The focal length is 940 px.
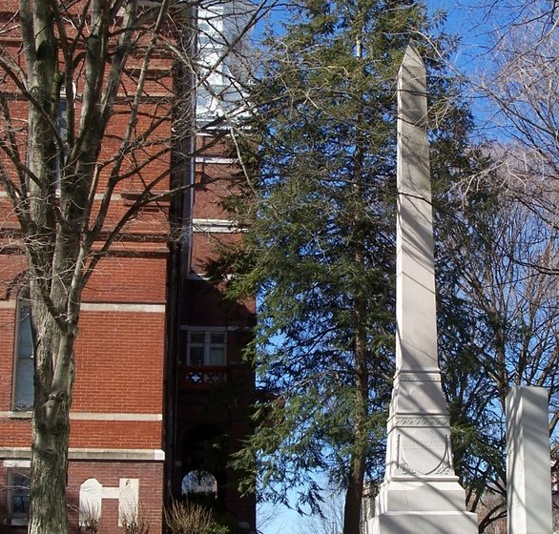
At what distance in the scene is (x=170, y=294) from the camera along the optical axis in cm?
2549

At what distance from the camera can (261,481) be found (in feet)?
73.6

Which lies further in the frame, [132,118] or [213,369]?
[213,369]

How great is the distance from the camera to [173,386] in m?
27.9

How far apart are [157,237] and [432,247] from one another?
365 inches

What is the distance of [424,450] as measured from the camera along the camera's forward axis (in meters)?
13.3

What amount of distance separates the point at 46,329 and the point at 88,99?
322cm

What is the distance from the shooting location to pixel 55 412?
40.5ft

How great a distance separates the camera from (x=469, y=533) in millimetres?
12828

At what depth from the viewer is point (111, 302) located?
71.3 ft

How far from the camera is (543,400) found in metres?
12.0

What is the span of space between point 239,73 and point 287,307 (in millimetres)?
9822

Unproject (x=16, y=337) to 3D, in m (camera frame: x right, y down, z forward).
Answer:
(-5.92, 1.58, 21.27)

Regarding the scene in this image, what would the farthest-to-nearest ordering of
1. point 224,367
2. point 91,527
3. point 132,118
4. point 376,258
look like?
point 224,367 > point 376,258 > point 91,527 > point 132,118

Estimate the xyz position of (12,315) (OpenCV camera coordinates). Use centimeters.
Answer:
(-601, 109, 2126)

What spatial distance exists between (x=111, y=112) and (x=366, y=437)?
35.4 ft

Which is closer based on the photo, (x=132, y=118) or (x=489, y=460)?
(x=132, y=118)

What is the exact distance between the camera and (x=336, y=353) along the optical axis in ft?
77.9

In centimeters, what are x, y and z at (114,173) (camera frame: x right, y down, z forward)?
(-233, -133, 1341)

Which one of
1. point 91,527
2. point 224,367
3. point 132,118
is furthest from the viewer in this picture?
point 224,367

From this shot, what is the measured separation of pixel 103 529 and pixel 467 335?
9707mm

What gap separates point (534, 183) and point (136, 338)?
42.2 ft

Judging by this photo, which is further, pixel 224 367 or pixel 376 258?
pixel 224 367
